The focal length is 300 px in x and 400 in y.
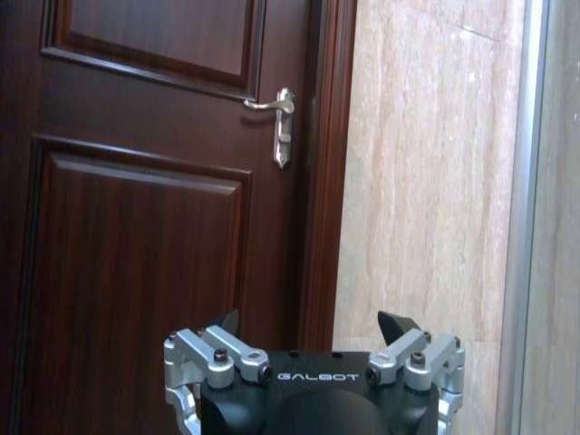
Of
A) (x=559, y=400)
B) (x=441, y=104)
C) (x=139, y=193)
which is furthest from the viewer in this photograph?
(x=559, y=400)

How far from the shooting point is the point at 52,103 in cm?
61.6

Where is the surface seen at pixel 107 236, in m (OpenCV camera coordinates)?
(-0.425, 0.027, 0.651)

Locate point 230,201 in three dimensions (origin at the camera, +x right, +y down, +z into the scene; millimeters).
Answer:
(-164, -36, 721)

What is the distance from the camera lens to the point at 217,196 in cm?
71.3

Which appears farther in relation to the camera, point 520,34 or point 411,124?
point 520,34

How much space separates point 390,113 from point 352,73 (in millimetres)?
124

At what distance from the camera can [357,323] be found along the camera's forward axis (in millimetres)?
689

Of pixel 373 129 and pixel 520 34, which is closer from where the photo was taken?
pixel 373 129

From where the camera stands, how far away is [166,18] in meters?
0.674

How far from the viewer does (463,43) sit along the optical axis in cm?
76.6

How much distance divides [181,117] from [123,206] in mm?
200

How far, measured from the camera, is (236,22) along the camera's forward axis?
71.5 centimetres

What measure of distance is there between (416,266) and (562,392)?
54.5 centimetres

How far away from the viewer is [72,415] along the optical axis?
0.641 meters

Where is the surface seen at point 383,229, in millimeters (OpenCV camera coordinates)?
(206, 16, 708)

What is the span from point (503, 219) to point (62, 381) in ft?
3.666

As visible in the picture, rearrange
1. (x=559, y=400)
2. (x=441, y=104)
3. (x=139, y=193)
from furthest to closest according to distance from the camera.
1. (x=559, y=400)
2. (x=441, y=104)
3. (x=139, y=193)

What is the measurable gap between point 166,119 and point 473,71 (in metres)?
0.782

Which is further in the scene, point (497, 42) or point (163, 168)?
point (497, 42)

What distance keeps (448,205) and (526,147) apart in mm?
259

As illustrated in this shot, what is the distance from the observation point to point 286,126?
0.740 metres

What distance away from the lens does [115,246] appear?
65.6 centimetres
